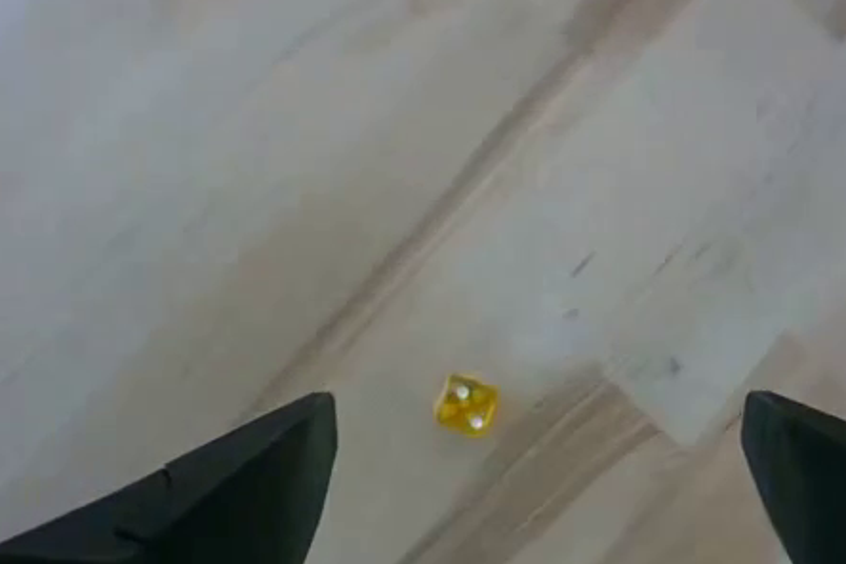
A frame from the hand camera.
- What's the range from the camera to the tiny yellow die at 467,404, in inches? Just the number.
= 6
